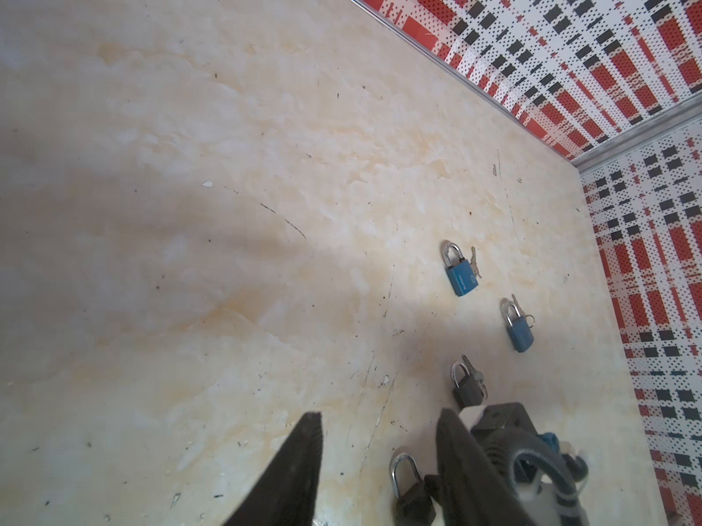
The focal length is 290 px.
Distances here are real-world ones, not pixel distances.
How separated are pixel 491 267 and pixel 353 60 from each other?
321 millimetres

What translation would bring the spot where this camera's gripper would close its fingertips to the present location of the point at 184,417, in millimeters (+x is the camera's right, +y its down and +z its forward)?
(-115, 43, 110)

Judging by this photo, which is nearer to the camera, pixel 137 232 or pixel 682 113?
pixel 137 232

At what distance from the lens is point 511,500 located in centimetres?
5.9

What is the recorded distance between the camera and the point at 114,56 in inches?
9.55

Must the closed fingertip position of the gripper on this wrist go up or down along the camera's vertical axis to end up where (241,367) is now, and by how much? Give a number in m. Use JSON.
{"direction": "down", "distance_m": 0.022}

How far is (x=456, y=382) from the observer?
12.54 inches

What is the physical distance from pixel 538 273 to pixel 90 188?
1.830ft

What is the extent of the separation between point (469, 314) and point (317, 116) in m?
0.282

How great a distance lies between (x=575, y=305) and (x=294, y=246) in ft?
1.752

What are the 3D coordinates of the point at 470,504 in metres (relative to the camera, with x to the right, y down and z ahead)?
(0.026, 0.048, 0.061)

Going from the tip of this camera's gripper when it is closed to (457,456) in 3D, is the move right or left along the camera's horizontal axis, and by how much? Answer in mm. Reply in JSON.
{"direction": "right", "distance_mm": 18}

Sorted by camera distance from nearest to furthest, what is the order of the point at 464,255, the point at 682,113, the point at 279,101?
the point at 279,101 < the point at 464,255 < the point at 682,113

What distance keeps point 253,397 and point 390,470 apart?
0.445ft

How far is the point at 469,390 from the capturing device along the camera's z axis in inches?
12.38

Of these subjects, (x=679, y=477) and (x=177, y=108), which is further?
(x=679, y=477)

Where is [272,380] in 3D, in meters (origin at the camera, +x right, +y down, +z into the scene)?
(-0.058, 0.084, 0.235)

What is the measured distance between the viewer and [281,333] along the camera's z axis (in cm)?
24.7

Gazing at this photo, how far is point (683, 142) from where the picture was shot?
0.577m

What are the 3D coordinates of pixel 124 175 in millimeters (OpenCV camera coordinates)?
(-157, -57, 225)

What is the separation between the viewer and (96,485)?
17.9cm

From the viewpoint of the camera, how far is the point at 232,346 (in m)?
0.228

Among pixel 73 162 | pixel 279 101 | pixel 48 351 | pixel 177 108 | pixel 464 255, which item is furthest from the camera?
pixel 464 255

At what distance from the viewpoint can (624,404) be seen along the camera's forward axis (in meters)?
0.511

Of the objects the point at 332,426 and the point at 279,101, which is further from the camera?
the point at 279,101

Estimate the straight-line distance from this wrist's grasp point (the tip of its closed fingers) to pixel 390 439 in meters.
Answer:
0.203

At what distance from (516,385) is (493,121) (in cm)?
43.2
